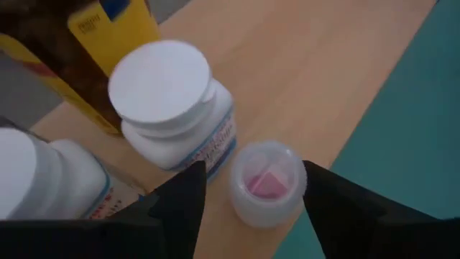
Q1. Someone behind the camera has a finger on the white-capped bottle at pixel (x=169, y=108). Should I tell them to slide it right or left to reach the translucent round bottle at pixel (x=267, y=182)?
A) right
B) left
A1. A

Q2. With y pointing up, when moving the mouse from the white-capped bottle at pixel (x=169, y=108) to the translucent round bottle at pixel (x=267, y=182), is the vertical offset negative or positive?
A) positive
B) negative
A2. B

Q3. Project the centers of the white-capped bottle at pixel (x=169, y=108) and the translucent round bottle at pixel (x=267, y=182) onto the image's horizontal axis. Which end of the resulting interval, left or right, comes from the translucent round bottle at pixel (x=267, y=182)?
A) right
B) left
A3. A

